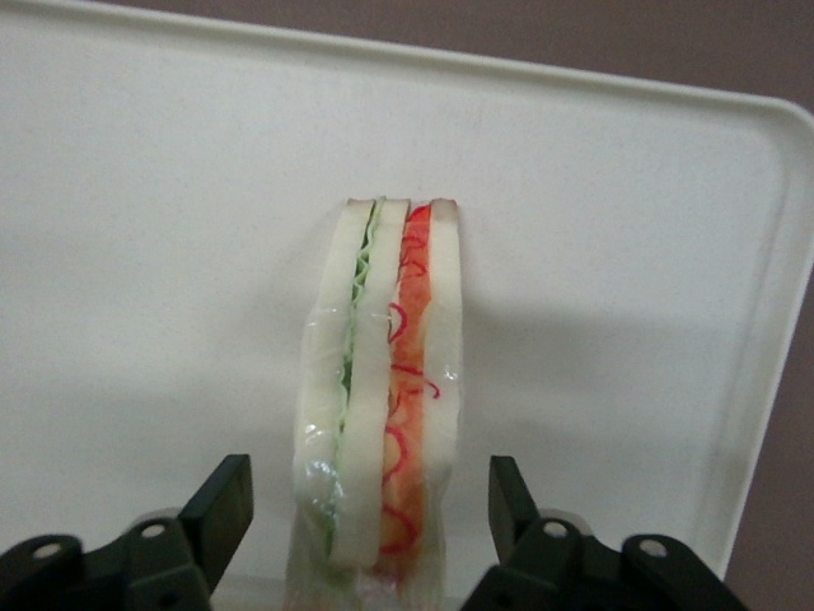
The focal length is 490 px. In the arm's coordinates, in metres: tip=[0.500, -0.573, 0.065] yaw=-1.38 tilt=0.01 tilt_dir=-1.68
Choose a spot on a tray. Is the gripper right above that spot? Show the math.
Tray: at (185, 155)
Going straight down, the gripper lands at: (373, 470)
Offset right in the image ~ -0.079 m
Offset up in the image ~ 0.110 m
Image right, in the arm's axes = (cos(yaw), sin(yaw)) = (cos(-1.38), sin(-1.38)) = (0.190, -0.982)
Image up, in the arm's axes = (-sin(yaw), cos(yaw)) = (0.982, 0.190)
Move = offset right * image right + offset up * image up = -0.079 * (0.190, -0.982) + 0.110 * (0.982, 0.190) = (0.093, 0.098) m
Target = tip + move = (0.500, -0.573) + (0.093, 0.098) = (0.593, -0.475) m
Length of the move = sqrt(0.093**2 + 0.098**2) = 0.135 m
Lined up (within 0.02 m)? 0.135 >= 0.02, so no
